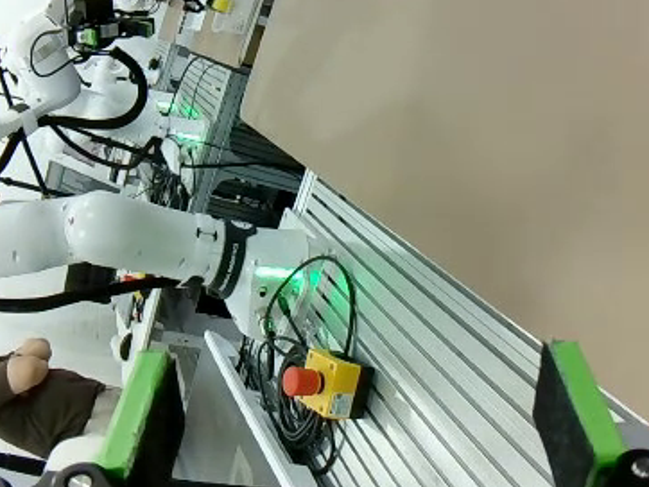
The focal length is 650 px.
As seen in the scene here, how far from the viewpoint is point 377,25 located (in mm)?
708

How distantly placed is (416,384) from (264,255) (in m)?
0.39

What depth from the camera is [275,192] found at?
2.51 metres

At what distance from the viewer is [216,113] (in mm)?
2060

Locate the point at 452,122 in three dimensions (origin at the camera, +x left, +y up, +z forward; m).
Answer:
(-0.107, 0.100, 0.529)

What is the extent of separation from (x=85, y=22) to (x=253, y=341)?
2.045ft

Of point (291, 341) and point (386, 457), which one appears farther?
point (291, 341)

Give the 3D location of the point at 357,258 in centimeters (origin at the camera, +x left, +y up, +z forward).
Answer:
(-4.7, -2.2, 92.7)

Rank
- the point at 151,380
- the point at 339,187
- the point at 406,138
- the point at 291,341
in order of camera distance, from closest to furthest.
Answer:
the point at 151,380 < the point at 406,138 < the point at 339,187 < the point at 291,341

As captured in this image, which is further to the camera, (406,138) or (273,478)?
(273,478)

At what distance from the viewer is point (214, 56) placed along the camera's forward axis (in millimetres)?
2252

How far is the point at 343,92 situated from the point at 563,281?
1.452 feet

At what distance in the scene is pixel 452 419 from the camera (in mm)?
657

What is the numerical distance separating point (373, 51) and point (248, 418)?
24.30 inches

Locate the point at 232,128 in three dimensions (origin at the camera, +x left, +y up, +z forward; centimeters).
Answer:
(30.0, 37.2, 206.8)

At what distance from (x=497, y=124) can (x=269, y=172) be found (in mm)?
1707

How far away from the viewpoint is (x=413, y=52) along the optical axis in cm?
61.2

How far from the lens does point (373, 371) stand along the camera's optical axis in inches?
32.29

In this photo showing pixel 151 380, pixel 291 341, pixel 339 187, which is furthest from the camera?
pixel 291 341

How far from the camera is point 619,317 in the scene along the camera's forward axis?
1.100 feet

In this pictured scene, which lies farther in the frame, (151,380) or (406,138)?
(406,138)

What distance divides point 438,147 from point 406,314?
0.29 m

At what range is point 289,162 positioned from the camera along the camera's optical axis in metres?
2.20
